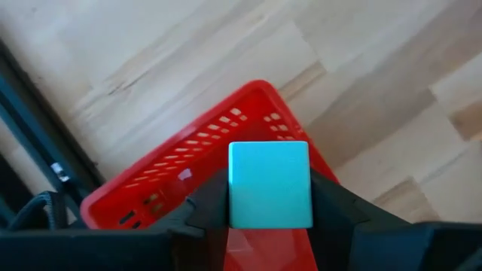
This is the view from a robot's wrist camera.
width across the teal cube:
29 millimetres
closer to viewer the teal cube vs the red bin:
the teal cube
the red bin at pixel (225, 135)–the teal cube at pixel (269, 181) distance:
85 millimetres
